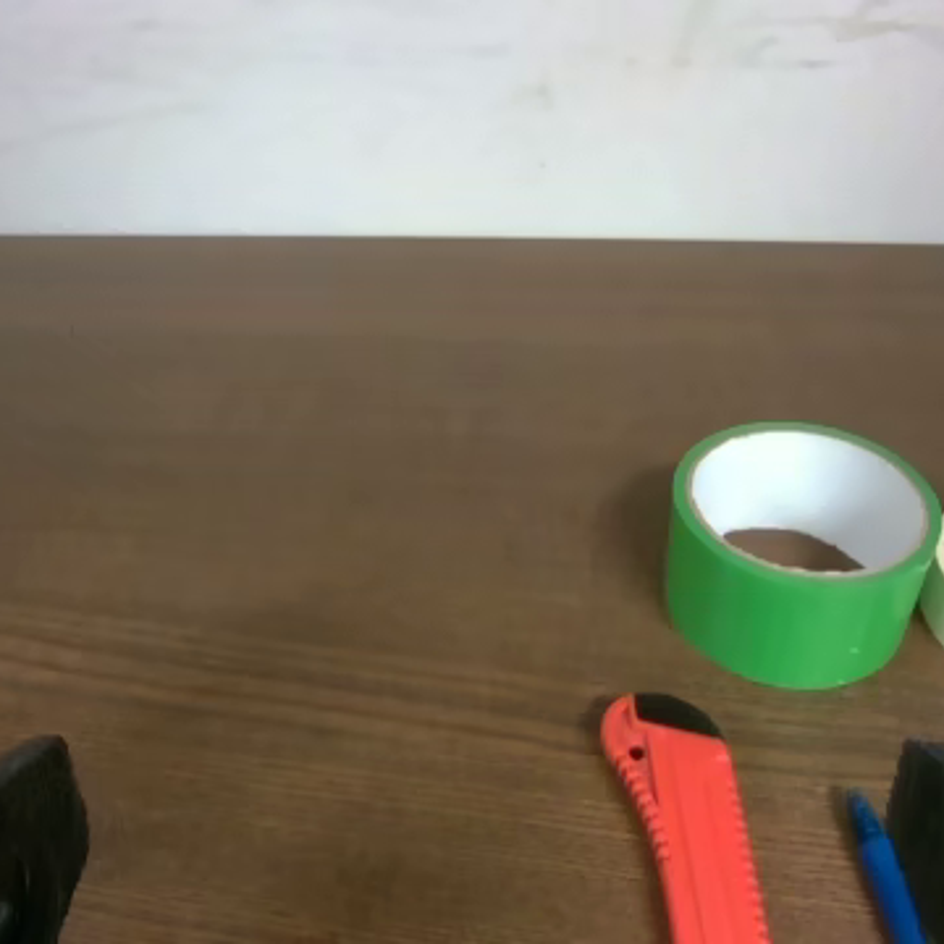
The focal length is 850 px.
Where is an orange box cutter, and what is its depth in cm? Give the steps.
Pixel: (662, 738)
Edge pixels: (649, 835), (741, 802)
Span in the image = √((741 - 649)² + (835 - 802)²) = 98 px
Real span ≈ 2.8 cm
Distance from the camera = focal length × real span / span in the image = 850 × 2.8 / 98 = 24.3 cm
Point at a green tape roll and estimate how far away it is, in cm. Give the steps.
Pixel: (801, 628)
Edge pixels: (671, 524), (921, 586)
Span in the image = √((921 - 671)² + (586 - 524)²) = 258 px
Real span ≈ 8.0 cm
Distance from the camera = focal length × real span / span in the image = 850 × 8.0 / 258 = 26.4 cm
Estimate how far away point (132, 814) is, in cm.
26.8
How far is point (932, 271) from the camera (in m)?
0.54
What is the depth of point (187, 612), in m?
0.34
